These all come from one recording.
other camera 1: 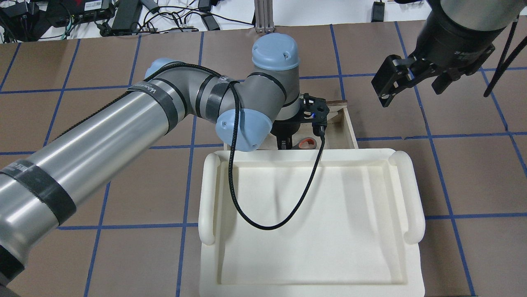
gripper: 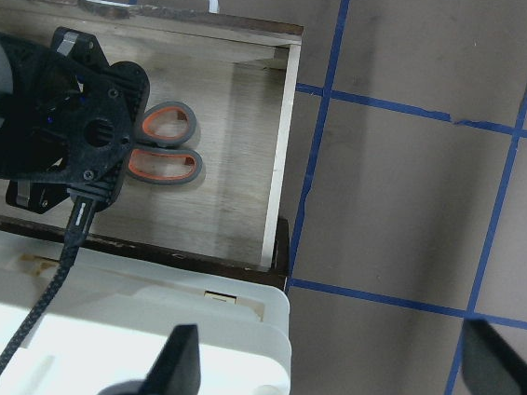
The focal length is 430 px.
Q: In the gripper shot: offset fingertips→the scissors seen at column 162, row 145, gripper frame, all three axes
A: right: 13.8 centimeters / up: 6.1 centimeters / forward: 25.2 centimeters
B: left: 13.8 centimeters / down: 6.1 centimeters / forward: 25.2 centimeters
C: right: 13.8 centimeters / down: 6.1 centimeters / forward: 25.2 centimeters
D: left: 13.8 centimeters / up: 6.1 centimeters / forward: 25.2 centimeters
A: D
